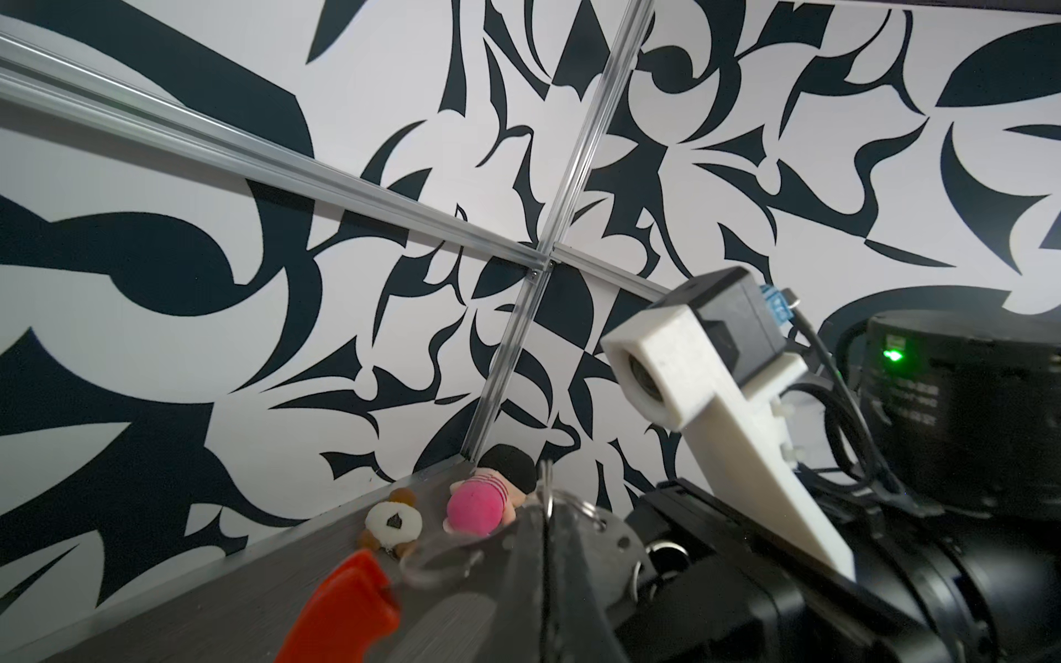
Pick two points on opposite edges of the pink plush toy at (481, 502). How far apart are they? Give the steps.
Physical size ≈ 17.0 cm
Edge pixels: (452, 531), (529, 457)
Size in pixels = √((529 − 452)² + (531 − 457)²) = 107 px
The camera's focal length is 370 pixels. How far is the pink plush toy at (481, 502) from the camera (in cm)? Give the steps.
Distance = focal length × physical size ÷ size in pixels = 370 × 17.0 ÷ 107 = 58.8 cm
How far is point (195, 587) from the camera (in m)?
0.386
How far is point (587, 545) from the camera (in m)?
0.128
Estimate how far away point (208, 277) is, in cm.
32.7
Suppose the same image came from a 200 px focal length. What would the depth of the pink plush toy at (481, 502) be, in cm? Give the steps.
Distance = focal length × physical size ÷ size in pixels = 200 × 17.0 ÷ 107 = 31.8 cm
